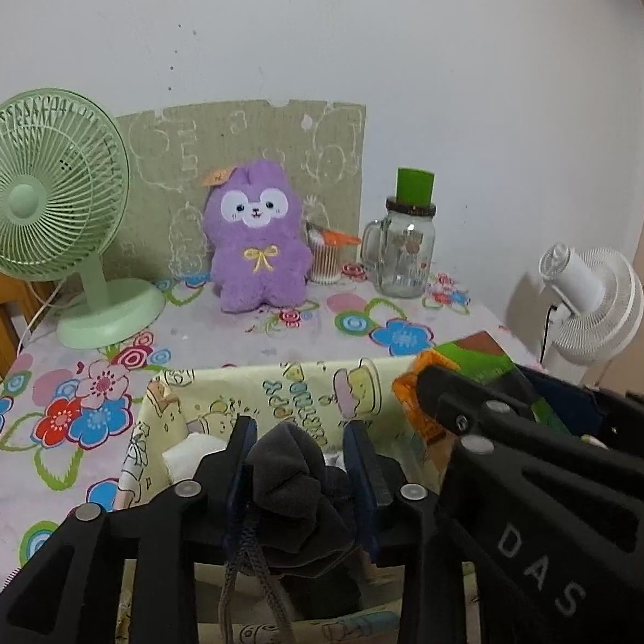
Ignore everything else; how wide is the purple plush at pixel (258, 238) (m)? 0.128 m
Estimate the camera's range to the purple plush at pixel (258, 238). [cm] 41.3 cm
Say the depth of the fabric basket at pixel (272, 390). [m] 0.206 m
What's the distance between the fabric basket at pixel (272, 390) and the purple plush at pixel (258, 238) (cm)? 26.5 cm
